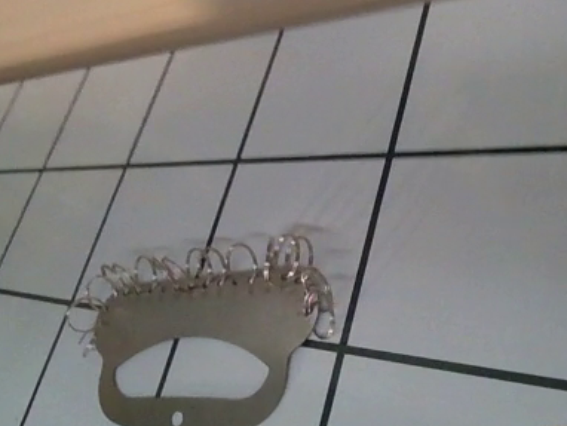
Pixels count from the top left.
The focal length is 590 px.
The distance between the camera and the surface at (359, 392) comes out to 24 centimetres.
Comparing the surface at (110, 242) and the surface at (45, 196), the more distant object is the surface at (45, 196).
In camera coordinates, the surface at (174, 254) has a depth of 35 centimetres.
